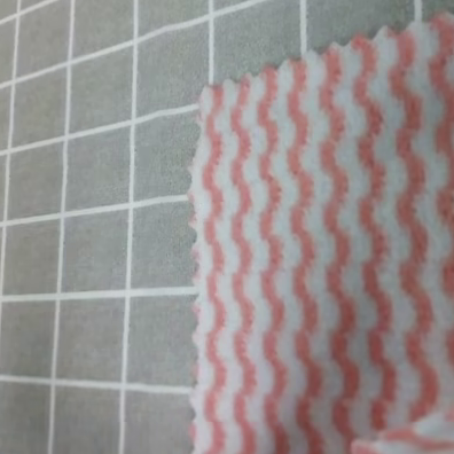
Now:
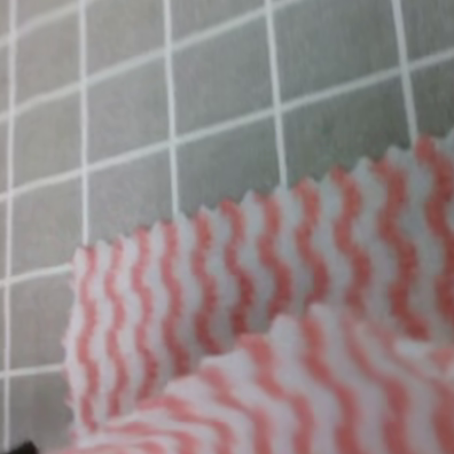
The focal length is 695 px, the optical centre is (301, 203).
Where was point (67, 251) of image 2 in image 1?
[193, 92]
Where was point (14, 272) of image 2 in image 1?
[139, 113]
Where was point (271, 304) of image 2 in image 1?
[399, 133]
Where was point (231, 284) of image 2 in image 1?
[359, 116]
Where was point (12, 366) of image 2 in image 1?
[136, 198]
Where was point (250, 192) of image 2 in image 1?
[383, 27]
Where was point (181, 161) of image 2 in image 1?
[312, 3]
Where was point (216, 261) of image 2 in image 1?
[344, 95]
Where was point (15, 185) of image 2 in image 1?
[141, 33]
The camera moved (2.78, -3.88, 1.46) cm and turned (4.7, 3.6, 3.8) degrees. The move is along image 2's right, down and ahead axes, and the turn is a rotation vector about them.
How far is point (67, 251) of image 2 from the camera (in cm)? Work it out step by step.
Same point in image 1: (193, 92)
Lens distortion: small
Corrected for the turn = (193, 92) rotated by (-4.7, -3.6, -3.8) degrees = (144, 158)
Disparity in y = 158 - 251 = -93 px
Pixels from centre = 158 - 203 = -45 px
Depth = (focal length * move down - pixels from centre * move ahead) / disparity = (695 * (-3.88) - (-45) * 1.46) / (-93) = (-2696.6 - (-65.7)) / (-93) = -2630.9 / (-93) = 28.3 cm
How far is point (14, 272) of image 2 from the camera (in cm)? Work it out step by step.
Same point in image 1: (139, 113)
Lens distortion: small
Corrected for the turn = (139, 113) rotated by (-4.7, -3.6, -3.8) degrees = (90, 182)
Disparity in y = 182 - 272 = -90 px
Pixels from centre = 182 - 203 = -21 px
Depth = (focal length * move down - pixels from centre * move ahead) / disparity = (695 * (-3.88) - (-21) * 1.46) / (-90) = (-2696.6 - (-30.66)) / (-90) = -2665.94 / (-90) = 29.6 cm
